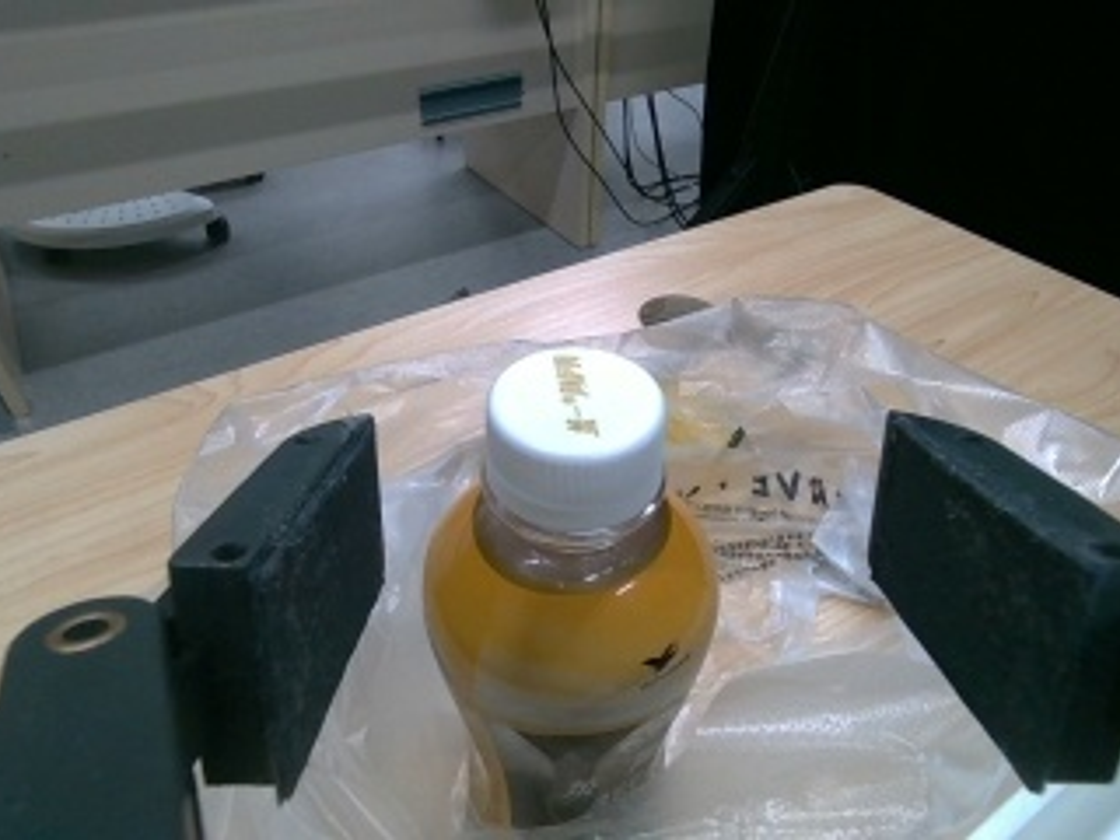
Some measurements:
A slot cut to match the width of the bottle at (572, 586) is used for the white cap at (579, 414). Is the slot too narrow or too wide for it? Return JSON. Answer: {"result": "too wide"}
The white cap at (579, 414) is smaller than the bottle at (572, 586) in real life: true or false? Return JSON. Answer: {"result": "true"}
